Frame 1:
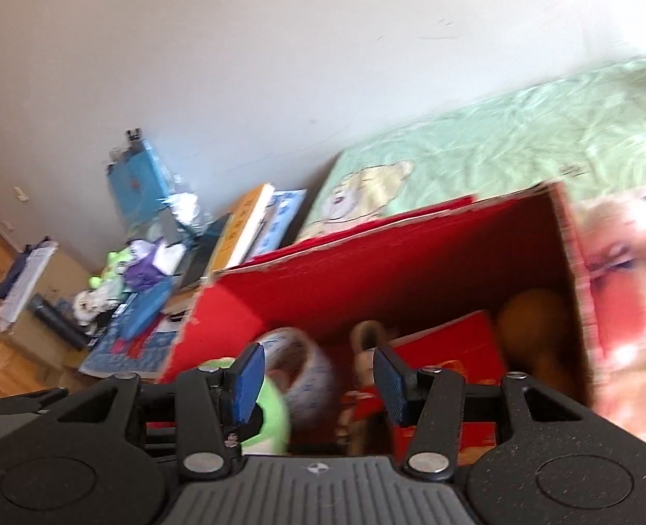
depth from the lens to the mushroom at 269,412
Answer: around 23.5 cm
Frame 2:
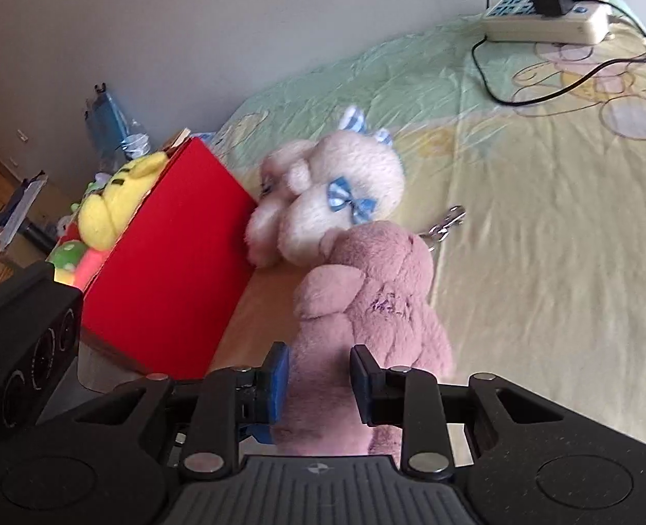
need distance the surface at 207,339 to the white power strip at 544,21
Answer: around 48.9 cm
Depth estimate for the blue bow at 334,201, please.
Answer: around 27.8 cm
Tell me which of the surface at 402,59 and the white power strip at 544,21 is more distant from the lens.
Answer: the surface at 402,59
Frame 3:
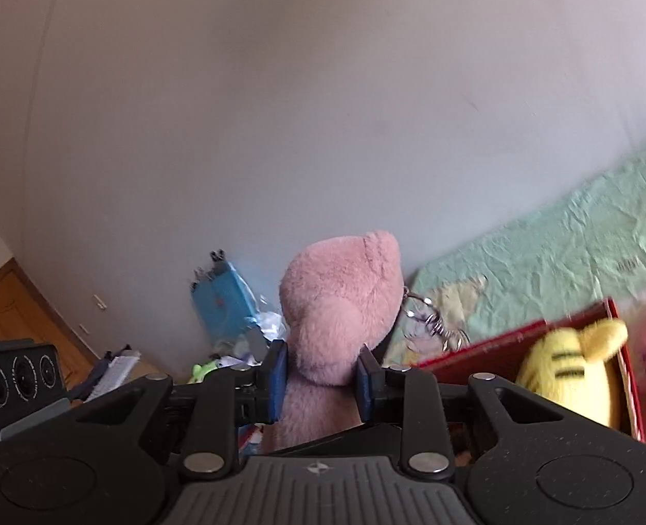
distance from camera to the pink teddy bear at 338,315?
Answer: around 13.6 cm
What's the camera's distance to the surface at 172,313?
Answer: around 131.5 cm
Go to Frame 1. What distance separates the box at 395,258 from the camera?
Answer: around 26.4 cm
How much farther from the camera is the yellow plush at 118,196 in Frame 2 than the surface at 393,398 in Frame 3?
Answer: 18.8 cm
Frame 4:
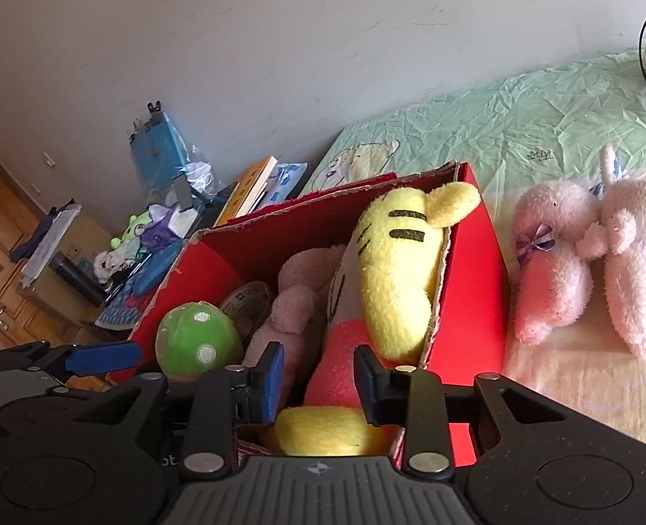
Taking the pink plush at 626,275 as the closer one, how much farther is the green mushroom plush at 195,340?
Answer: around 10.7 cm
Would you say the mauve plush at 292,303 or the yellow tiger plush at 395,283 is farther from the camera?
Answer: the mauve plush
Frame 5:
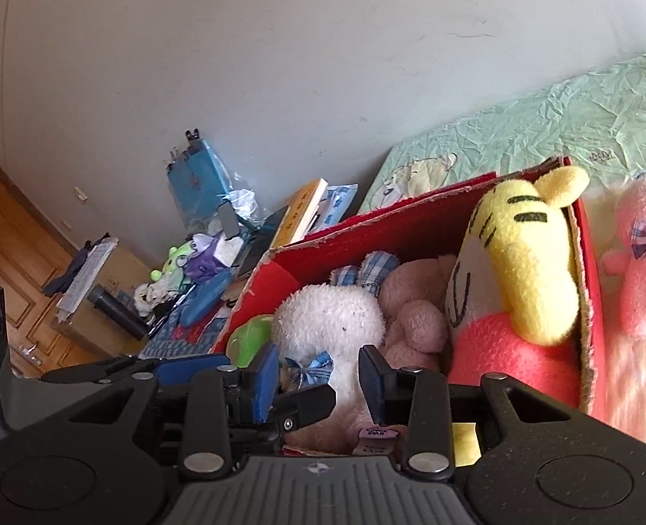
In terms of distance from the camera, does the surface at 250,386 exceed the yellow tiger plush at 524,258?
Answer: no
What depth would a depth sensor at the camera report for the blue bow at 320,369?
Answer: around 23.5 cm
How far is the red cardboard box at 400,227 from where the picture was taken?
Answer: around 30.0 cm
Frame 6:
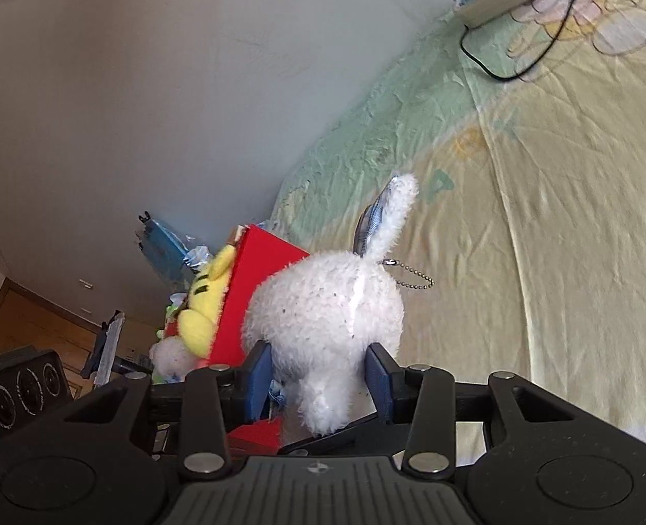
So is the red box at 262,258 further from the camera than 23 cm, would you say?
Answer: yes
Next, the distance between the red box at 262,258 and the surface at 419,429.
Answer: around 29.7 cm
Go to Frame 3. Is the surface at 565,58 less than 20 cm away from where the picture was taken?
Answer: no
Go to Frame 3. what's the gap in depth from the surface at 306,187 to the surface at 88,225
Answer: around 45.9 cm
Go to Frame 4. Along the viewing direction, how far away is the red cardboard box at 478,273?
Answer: around 21.2 cm
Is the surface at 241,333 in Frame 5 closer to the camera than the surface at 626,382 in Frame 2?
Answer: no
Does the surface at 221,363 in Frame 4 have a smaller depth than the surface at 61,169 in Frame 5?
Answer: yes
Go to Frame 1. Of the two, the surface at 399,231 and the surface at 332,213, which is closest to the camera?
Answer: the surface at 399,231
